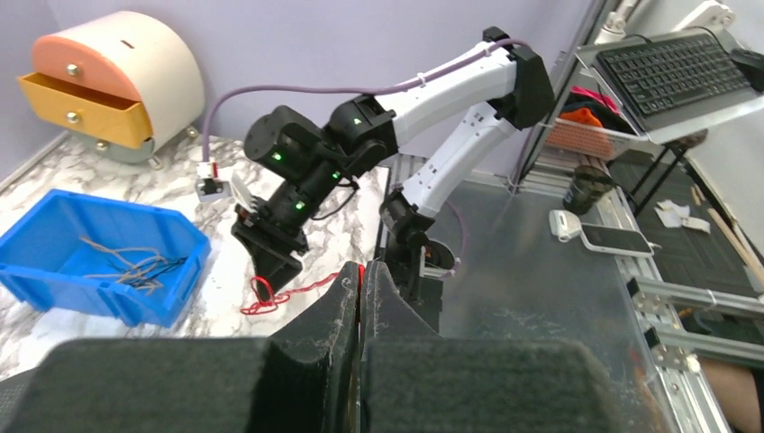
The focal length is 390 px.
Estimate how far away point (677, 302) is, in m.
0.76
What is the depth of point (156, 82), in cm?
70.9
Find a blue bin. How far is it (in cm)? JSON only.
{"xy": [46, 256], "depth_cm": 59.9}
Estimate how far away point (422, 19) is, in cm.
73.1
